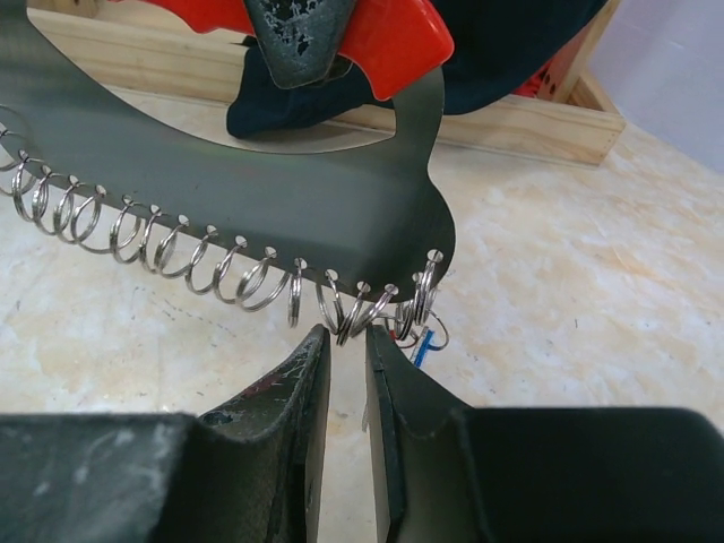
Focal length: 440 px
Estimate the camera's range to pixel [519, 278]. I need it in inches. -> 12.5 inches
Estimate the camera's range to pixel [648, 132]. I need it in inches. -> 20.7 inches
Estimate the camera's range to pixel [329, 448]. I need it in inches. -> 8.5 inches
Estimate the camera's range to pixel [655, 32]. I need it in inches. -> 19.5 inches
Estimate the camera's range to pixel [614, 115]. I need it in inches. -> 16.1 inches
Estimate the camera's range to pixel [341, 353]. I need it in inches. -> 9.9 inches
